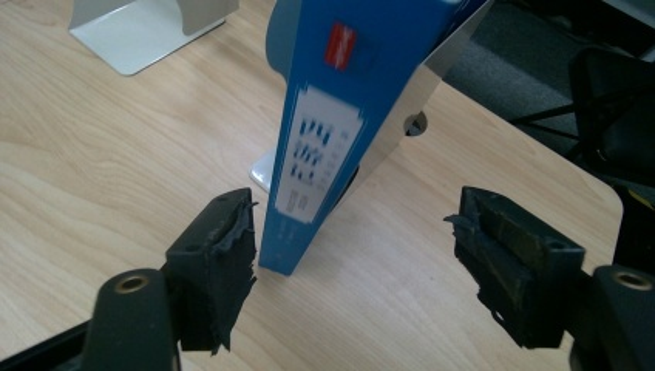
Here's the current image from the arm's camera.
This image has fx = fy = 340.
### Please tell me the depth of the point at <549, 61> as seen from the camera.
158.4 centimeters

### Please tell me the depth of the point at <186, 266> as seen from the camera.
6.6 centimeters

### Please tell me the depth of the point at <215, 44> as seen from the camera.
36.7 centimeters

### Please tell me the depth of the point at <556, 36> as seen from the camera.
169.2 centimeters

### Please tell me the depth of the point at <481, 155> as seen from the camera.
36.3 centimeters

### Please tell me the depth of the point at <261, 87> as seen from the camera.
35.1 centimeters

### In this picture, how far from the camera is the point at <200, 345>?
7.1 centimeters

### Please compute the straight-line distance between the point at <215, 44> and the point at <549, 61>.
174.9 centimeters

